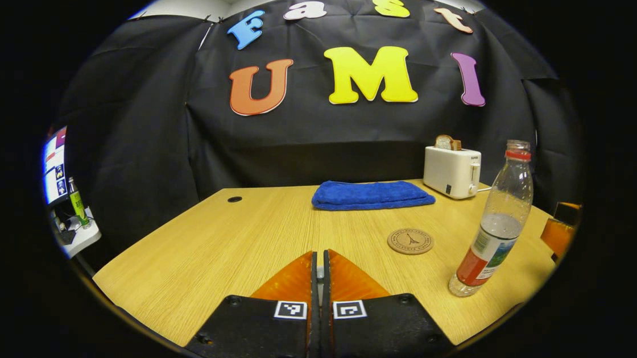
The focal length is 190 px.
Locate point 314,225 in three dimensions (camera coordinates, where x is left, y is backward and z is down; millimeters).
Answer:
(10, -380, 116)

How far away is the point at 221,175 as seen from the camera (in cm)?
76.4

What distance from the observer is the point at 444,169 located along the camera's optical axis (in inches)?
17.33

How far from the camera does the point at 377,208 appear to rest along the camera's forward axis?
433 mm

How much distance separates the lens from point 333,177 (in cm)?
67.2

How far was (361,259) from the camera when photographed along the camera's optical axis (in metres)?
0.254

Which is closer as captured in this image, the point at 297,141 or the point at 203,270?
the point at 203,270

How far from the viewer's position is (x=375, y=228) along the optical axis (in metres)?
0.347

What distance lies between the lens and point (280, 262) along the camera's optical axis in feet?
0.842

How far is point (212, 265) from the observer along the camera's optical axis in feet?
0.764

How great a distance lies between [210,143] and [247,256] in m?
0.692

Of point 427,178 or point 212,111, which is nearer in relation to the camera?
point 427,178

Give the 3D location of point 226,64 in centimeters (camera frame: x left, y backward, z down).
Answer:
(47.1, -64.3, -65.5)

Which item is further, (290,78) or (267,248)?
(290,78)

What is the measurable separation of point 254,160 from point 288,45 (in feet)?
2.057

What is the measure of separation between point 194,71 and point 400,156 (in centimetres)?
111.5

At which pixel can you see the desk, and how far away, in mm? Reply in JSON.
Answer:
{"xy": [232, 243], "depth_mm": 307}

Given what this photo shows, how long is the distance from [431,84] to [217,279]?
2.867ft
